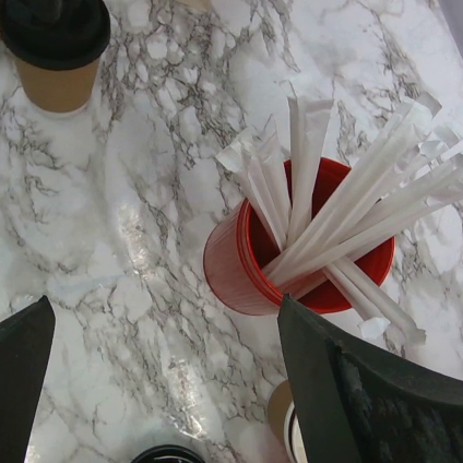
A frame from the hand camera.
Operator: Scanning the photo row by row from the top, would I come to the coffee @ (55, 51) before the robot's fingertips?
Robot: Yes
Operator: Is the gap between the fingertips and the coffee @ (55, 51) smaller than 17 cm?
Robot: No
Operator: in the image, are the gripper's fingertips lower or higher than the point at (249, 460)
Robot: Higher
